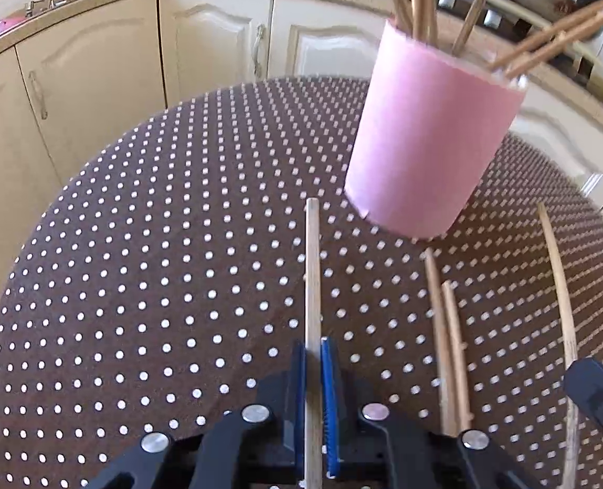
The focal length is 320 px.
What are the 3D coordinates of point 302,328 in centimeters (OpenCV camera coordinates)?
(0.0, 3.9, 14.7)

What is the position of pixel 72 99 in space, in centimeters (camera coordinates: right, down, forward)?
(-59.2, -38.9, 62.0)

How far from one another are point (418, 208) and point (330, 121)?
136 mm

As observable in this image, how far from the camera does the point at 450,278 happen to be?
0.173m

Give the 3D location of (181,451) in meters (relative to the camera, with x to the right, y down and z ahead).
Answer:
(-0.030, 0.049, 0.062)

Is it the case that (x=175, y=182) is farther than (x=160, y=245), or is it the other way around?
(x=175, y=182)

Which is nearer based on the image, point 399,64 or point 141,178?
point 399,64

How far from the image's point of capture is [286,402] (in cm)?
8.3

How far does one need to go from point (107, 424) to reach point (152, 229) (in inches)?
4.30

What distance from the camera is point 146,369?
0.126 m

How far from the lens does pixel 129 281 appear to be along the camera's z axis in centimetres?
15.2

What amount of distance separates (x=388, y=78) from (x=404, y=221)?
0.082 metres

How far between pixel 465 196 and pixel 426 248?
4.0cm

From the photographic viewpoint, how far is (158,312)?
0.472 feet

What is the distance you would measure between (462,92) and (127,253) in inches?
7.17

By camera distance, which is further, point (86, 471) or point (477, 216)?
point (477, 216)

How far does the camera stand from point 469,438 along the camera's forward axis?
0.196ft

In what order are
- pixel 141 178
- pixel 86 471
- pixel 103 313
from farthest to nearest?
pixel 141 178
pixel 103 313
pixel 86 471

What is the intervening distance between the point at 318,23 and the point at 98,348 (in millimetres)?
668

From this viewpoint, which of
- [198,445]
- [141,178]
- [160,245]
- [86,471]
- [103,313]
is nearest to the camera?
[198,445]

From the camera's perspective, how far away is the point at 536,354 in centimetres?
14.7

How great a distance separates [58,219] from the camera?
170mm

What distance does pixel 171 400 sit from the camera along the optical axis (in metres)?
0.120
